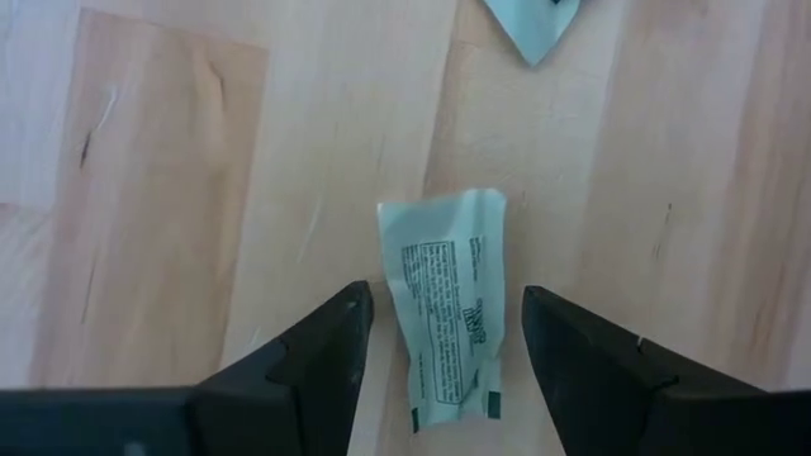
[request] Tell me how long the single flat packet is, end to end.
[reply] About 5.4cm
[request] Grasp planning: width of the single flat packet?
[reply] About 2.5cm
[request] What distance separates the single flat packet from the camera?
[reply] About 9.4cm
